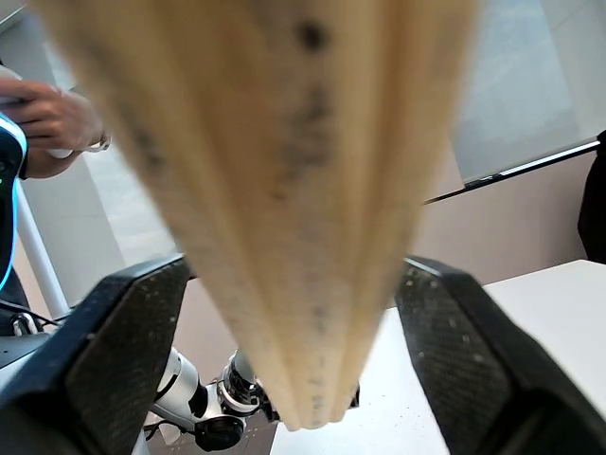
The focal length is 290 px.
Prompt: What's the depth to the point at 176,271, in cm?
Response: Around 7.7 cm

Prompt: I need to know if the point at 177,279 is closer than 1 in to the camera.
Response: No

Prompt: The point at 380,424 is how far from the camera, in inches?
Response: Around 17.6 in

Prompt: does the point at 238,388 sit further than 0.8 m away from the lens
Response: No

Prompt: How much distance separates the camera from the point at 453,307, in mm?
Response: Around 61 mm

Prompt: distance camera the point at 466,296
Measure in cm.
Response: Around 6.1 cm

